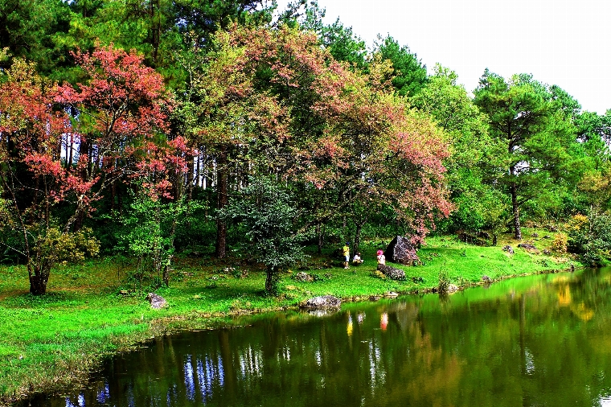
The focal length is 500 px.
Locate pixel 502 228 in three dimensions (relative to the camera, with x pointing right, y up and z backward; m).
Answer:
(17.75, -2.21, -45.44)

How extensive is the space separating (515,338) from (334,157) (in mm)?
13729

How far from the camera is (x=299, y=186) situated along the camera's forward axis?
29130mm

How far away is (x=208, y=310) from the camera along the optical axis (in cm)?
2008

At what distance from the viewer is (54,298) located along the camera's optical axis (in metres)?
20.1

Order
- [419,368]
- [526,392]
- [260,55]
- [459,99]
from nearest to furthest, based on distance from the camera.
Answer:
[526,392] < [419,368] < [260,55] < [459,99]

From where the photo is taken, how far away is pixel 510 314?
20.1 meters

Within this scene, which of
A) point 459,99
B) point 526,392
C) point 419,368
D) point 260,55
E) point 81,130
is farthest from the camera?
point 459,99

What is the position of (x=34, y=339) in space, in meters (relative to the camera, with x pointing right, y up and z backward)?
(-7.87, -3.93, -14.37)

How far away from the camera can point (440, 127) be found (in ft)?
118

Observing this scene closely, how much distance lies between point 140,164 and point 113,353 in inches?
393

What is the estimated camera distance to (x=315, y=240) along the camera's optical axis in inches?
1375

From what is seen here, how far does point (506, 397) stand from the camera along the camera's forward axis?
1059 centimetres

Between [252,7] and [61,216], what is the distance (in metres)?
18.6

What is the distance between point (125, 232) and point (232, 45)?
1299 centimetres

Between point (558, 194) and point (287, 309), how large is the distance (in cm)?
3532

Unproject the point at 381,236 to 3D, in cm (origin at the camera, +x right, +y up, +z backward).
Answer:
(542, -232, -3588)

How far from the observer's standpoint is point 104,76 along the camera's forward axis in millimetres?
22205

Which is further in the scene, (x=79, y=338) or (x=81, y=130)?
(x=81, y=130)

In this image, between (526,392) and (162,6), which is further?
(162,6)

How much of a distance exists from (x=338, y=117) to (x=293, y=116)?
292 centimetres

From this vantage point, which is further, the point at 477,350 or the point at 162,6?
the point at 162,6

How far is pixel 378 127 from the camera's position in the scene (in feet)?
88.5
